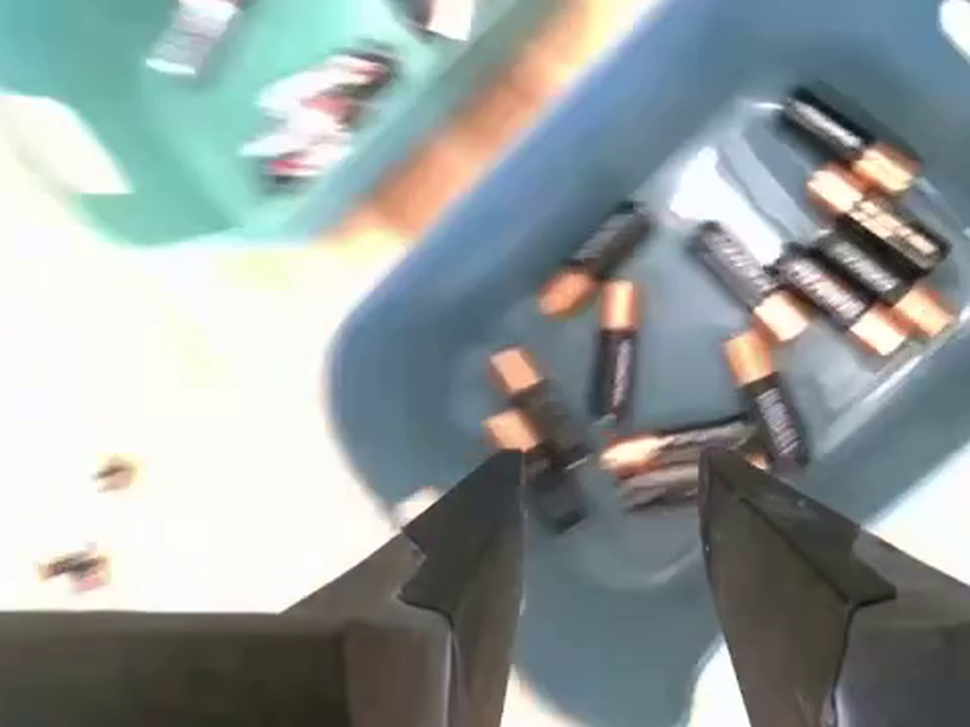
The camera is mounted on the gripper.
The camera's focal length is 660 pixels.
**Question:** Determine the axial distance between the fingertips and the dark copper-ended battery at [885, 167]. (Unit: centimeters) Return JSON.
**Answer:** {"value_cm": 12.0}

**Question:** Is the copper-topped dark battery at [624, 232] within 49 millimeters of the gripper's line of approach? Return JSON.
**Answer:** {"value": true}

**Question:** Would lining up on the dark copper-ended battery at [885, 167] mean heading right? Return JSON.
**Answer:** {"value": true}

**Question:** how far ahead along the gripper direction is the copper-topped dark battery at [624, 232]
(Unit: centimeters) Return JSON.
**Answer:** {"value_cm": 13.2}

